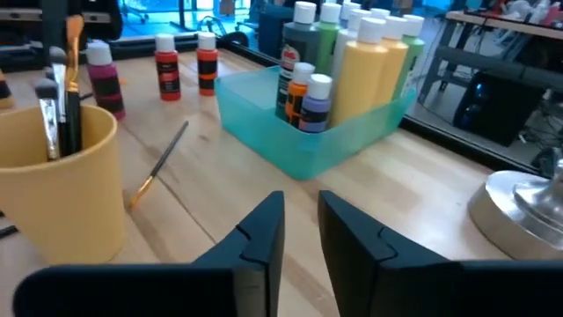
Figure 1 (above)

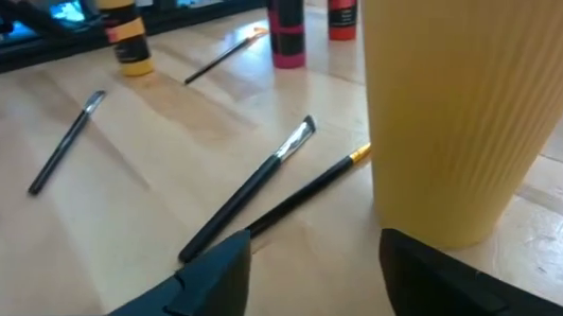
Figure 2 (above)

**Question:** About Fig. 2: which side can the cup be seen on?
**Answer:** right

